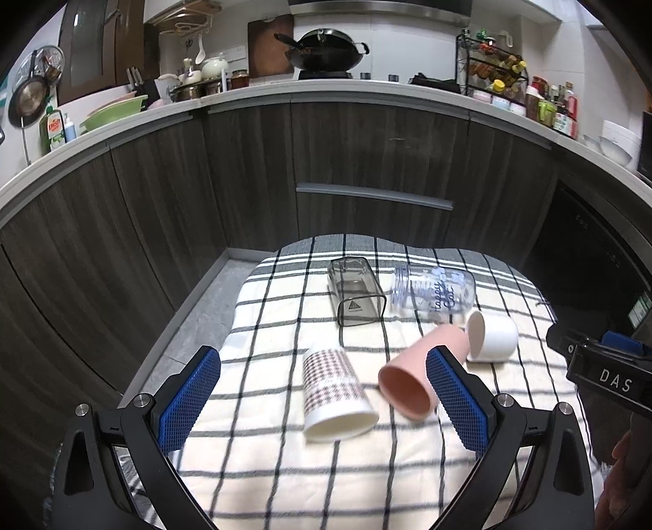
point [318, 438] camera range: 217 mm
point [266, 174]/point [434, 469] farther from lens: point [266, 174]
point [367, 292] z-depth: 325 mm
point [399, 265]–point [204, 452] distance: 428 mm
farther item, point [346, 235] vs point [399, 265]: point [346, 235]
